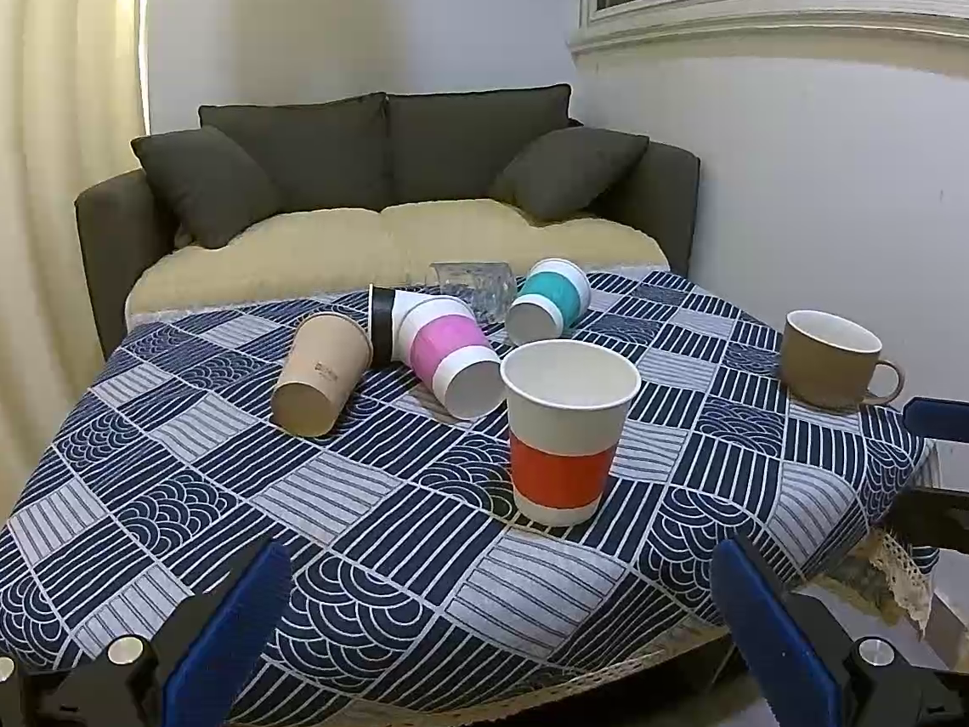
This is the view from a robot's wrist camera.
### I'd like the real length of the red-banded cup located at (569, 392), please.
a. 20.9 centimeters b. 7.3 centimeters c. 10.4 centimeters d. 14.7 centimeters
c.

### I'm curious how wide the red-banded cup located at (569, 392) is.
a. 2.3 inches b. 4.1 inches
a.

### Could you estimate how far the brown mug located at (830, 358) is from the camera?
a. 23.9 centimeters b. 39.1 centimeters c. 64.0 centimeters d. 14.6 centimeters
b.

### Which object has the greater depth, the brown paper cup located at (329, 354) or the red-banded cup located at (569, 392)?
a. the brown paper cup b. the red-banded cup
a.

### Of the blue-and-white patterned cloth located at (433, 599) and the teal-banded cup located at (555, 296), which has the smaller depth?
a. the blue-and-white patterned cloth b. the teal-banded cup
a.

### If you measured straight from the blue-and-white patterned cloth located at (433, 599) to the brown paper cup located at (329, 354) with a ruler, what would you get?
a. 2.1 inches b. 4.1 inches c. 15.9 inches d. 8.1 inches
d.

